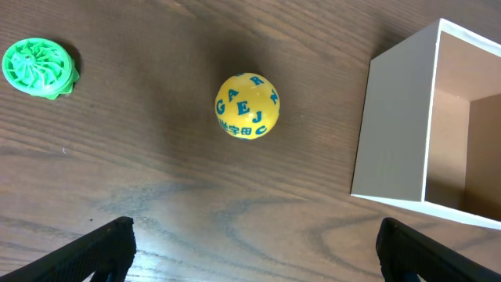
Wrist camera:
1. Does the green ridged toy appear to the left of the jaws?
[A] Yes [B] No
[A]
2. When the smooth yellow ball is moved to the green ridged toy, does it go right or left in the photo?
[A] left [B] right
[A]
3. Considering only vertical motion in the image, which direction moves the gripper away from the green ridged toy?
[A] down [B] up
[A]
